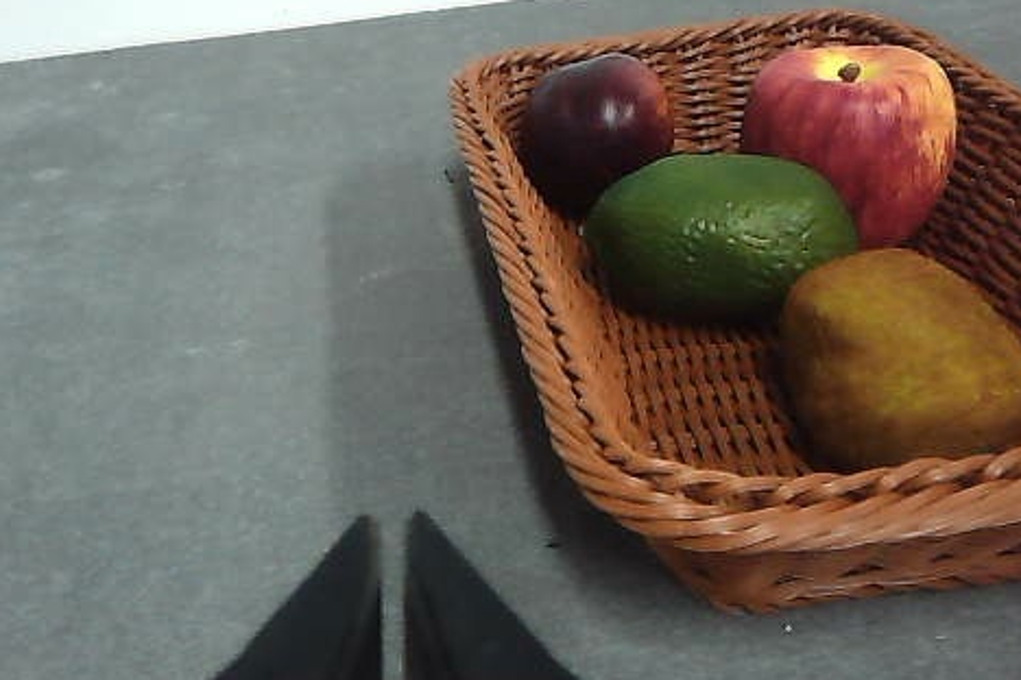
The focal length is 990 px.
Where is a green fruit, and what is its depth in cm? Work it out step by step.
Pixel: (718, 234)
Edges: (583, 238), (858, 238)
Apparent size = 858 - 583 = 275 px
Real size ≈ 8.6 cm
Depth = focal length × real size / apparent size = 990 × 8.6 / 275 = 31.0 cm
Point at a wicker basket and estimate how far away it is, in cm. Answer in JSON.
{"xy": [705, 436], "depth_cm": 28.9}
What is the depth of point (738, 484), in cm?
20.0
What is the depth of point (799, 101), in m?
0.337
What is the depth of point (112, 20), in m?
0.690
